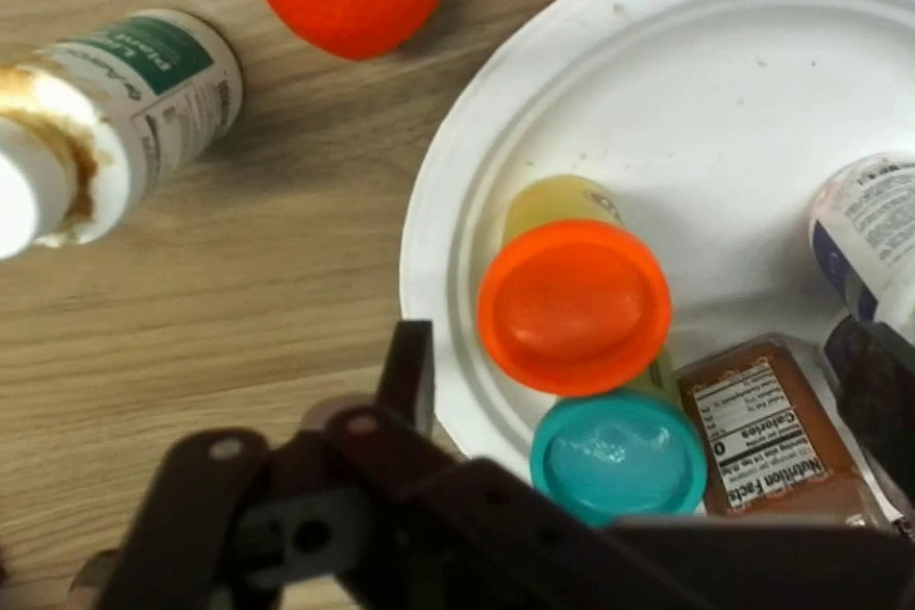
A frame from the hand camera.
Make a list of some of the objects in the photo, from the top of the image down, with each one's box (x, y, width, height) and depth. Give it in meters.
orange lidded container: [477, 175, 195, 221]; 0.198 m
brown food packet: [679, 337, 209, 190]; 0.215 m
teal lidded container: [529, 352, 179, 174]; 0.215 m

